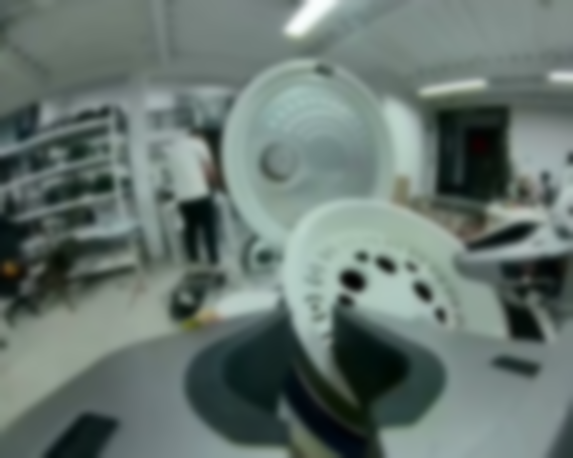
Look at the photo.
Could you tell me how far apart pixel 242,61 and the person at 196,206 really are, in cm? Best guess: 236 cm.
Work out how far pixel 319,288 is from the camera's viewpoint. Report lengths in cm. Estimated at 14 cm.
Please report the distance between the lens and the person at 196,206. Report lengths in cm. The depth is 183 cm.
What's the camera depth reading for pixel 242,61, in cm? It's about 222 cm away.
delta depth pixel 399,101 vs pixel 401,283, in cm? Pixel 399,101 is 251 cm farther back.
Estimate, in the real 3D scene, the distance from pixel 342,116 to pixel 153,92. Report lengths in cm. Roughly 754 cm in a straight line.
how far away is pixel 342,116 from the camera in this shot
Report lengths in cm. Close to 23 cm.
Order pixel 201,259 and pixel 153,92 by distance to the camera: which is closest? Pixel 201,259 is in front.
